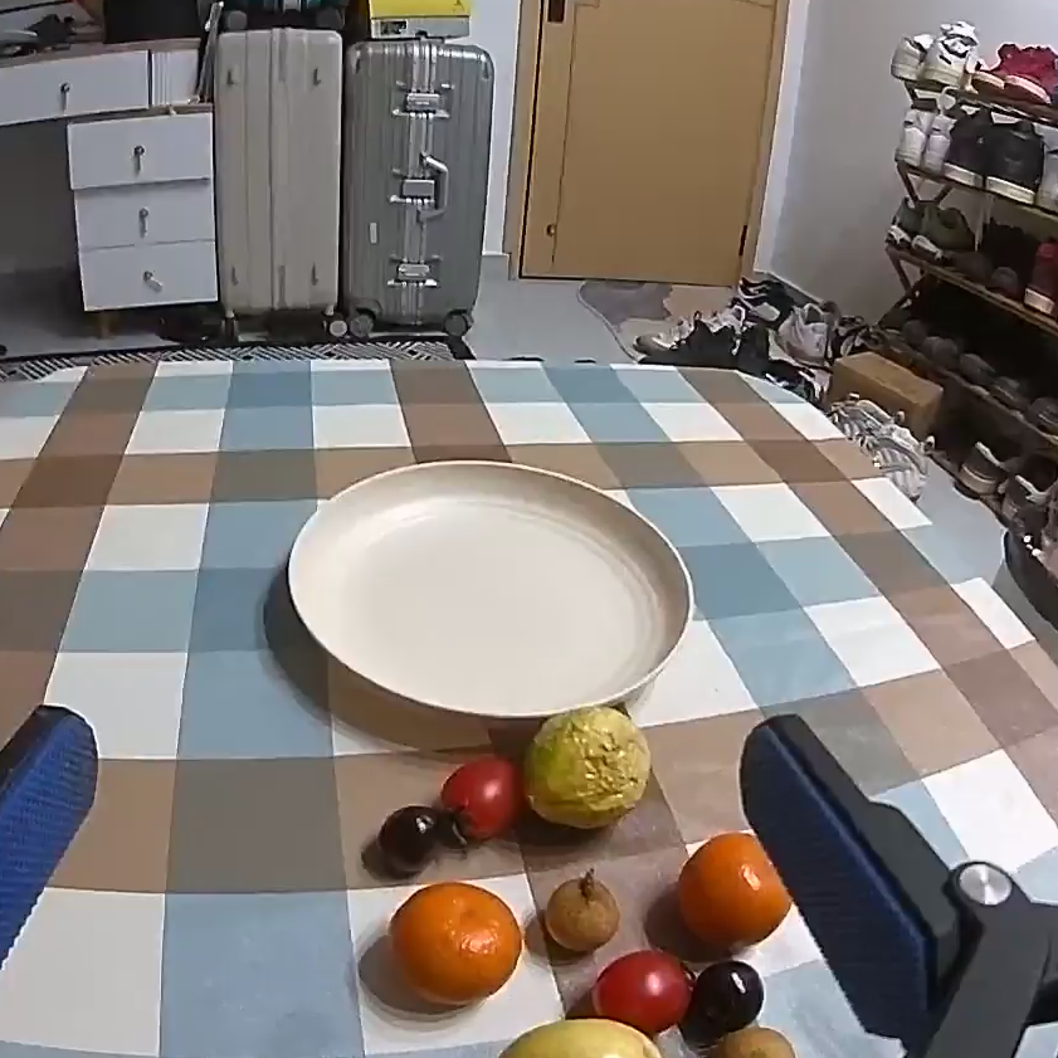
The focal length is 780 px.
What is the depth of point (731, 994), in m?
0.195
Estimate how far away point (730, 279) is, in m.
2.640
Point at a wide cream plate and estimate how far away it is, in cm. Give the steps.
Position in the image: (496, 590)
Endpoints: (293, 550), (685, 628)
Size in pixels = √((685 − 293)² + (628 − 550)²) = 400 px
Actual size ≈ 19.9 cm
Depth = focal length × actual size ÷ size in pixels = 780 × 19.9 ÷ 400 = 38.8 cm
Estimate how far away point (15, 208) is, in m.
2.004
